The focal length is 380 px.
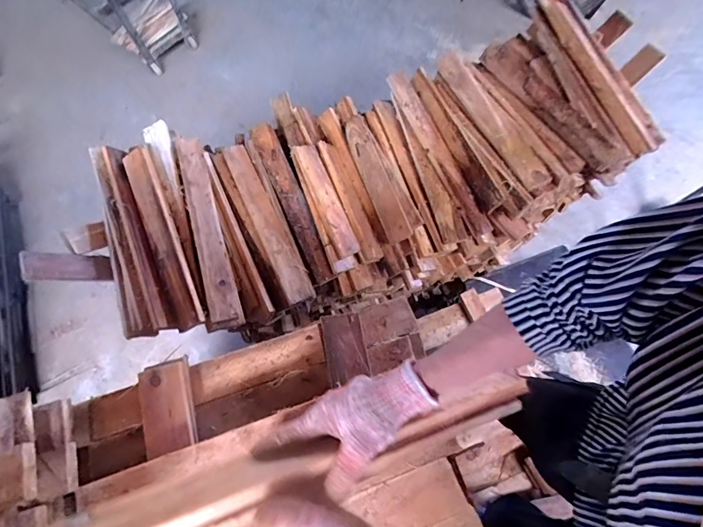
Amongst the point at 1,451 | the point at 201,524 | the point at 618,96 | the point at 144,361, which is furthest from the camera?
the point at 144,361

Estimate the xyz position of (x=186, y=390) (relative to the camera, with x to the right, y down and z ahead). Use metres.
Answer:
(-0.255, 0.196, 0.589)

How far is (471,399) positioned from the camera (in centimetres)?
43.8

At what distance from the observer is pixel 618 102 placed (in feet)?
3.343

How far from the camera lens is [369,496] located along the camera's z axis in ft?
1.577

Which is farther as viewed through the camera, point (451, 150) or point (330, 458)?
point (451, 150)

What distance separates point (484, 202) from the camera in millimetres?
1006

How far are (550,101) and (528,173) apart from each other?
27.6 centimetres

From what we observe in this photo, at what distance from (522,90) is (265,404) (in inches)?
43.14

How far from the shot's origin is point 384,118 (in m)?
1.154

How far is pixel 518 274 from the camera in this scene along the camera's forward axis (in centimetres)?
163.1

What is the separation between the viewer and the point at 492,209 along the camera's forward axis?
991 millimetres

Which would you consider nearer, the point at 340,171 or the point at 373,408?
the point at 373,408

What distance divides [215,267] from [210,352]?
1.665 meters

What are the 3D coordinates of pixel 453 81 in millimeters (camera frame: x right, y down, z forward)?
(307, -549, 1150)

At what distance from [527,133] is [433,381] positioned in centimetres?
85.3

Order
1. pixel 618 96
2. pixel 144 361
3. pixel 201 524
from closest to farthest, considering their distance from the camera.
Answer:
pixel 201 524, pixel 618 96, pixel 144 361

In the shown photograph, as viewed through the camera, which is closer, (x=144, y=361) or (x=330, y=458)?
(x=330, y=458)

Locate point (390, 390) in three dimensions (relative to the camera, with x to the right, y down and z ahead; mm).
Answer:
(39, 127, 383)

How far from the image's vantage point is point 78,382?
2.289m

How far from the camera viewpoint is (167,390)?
57.7 centimetres

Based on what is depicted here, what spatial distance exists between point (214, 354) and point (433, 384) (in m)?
2.270

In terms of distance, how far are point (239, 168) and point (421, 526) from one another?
0.944m
